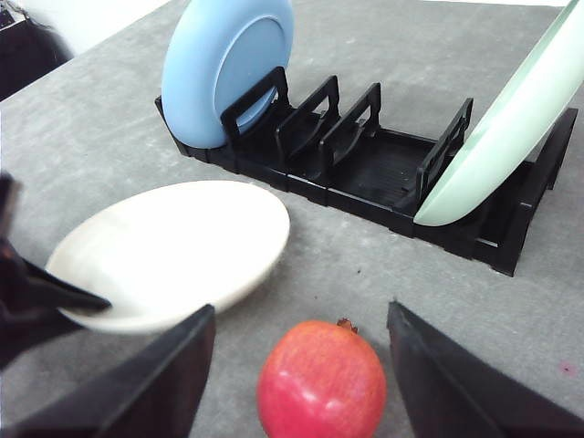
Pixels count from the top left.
### how far away is point (347,225) from the camera in this shot
391 millimetres

### Is the pomegranate at (322,381) more distant from the camera than 150 millimetres? (yes/no)
yes

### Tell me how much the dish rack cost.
I can't tell the dish rack's price from a photo.

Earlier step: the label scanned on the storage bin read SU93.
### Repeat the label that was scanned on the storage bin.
SU93

### How far away from the viewer does the blue plate at (228,67) sit?
394 millimetres

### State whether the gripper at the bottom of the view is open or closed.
It is open, with a clear gap between its two fingers.

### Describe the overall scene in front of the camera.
A black dish rack on a grey surface holds a light blue plate on the left and a pale green plate on the right. In front of it, a white plate is tilted beside a black gripper-like object at the left edge, and a round red fruit lies near the bottom. Two blurry dark fingers reach in from the bottom of the view.

